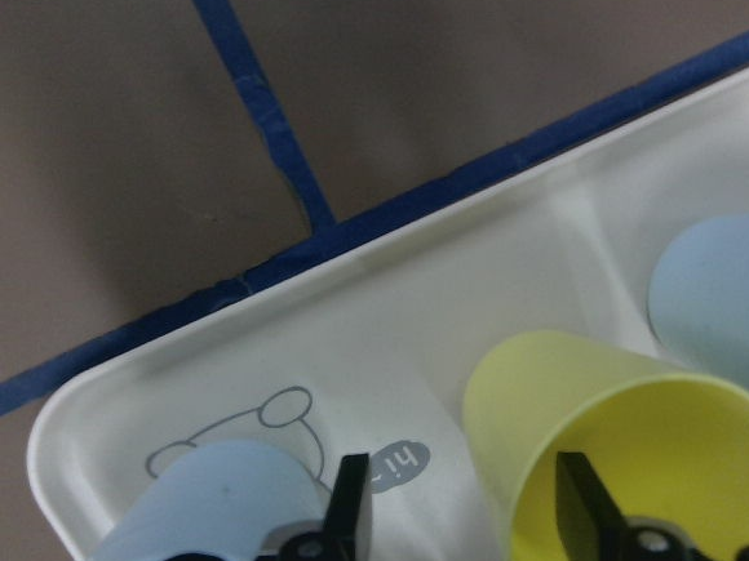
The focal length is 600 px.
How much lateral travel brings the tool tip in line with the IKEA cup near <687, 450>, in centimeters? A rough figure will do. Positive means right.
7
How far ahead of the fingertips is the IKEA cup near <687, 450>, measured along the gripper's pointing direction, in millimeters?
15
